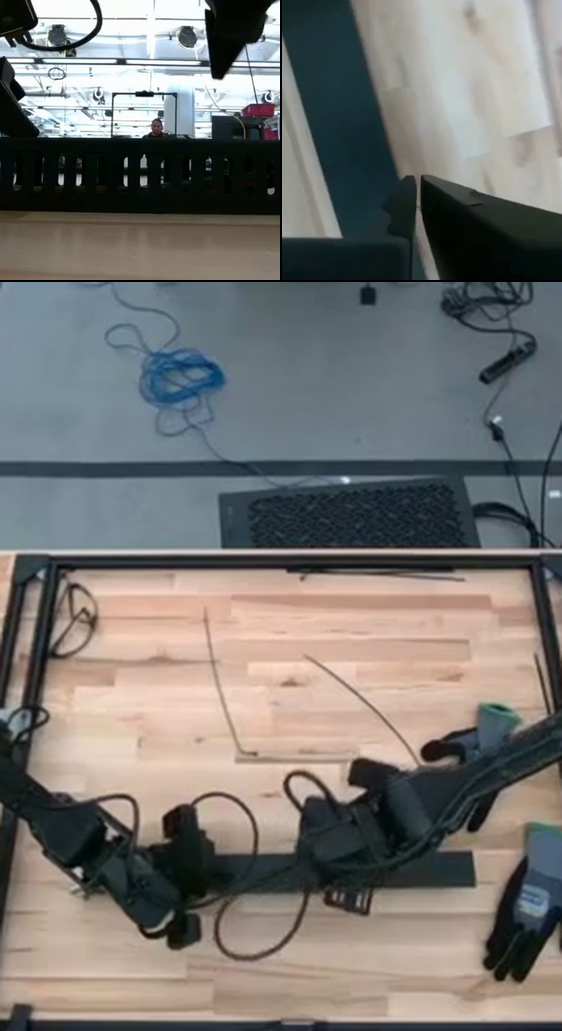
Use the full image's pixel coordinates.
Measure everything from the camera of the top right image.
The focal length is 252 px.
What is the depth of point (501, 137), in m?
0.221
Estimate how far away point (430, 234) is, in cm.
9.0
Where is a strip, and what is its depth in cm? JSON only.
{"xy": [330, 101], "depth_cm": 21.4}
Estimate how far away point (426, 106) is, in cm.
21.7
